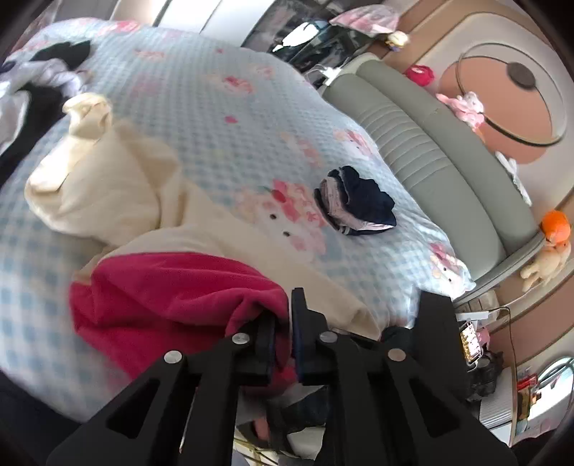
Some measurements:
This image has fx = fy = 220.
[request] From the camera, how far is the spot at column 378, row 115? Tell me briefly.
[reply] The spot at column 378, row 115 appears at a camera distance of 1.021 metres.
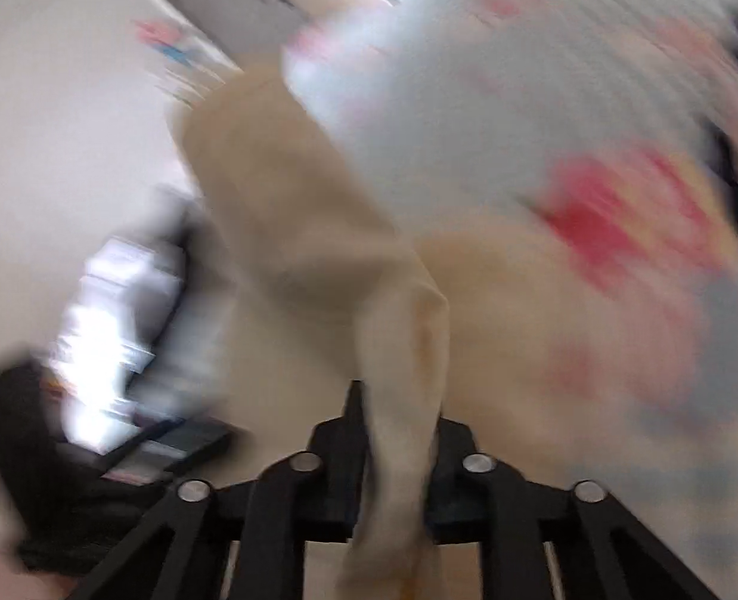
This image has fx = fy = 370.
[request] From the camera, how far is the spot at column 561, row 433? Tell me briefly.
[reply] The spot at column 561, row 433 appears at a camera distance of 0.140 metres.
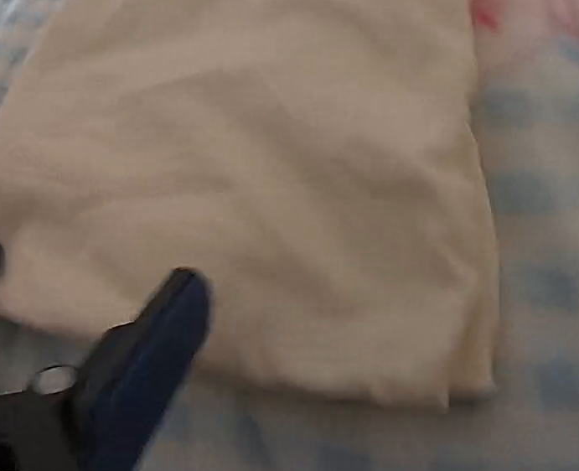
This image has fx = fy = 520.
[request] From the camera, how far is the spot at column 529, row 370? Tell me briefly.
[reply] The spot at column 529, row 370 appears at a camera distance of 0.117 metres.
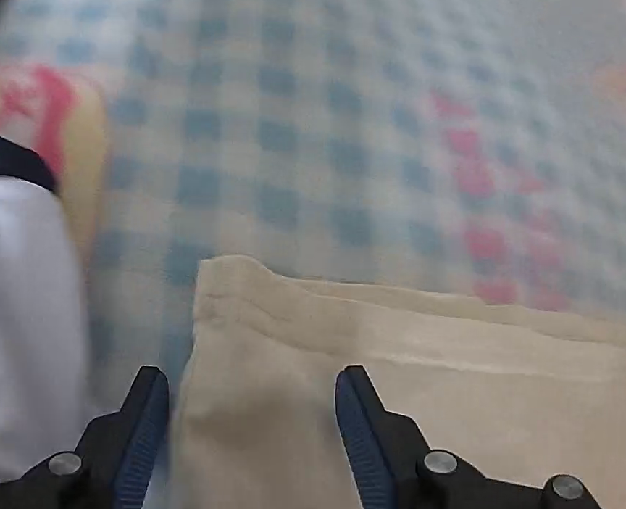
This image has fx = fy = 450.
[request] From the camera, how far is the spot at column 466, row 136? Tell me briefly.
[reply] The spot at column 466, row 136 appears at a camera distance of 0.183 metres.
